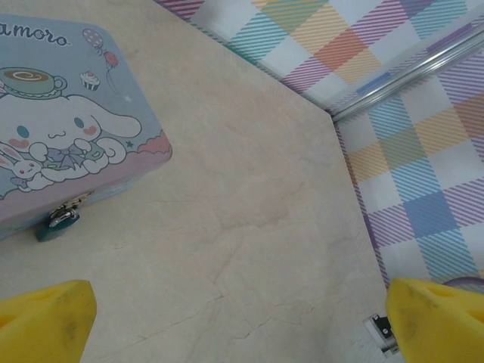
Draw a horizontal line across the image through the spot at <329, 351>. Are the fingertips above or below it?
Above.
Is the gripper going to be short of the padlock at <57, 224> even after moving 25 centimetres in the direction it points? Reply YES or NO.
NO.
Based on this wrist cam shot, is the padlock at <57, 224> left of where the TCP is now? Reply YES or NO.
YES.
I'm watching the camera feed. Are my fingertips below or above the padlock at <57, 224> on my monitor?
Below.
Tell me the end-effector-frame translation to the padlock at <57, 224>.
Left 12.9 centimetres, down 4.7 centimetres, forward 10.8 centimetres.
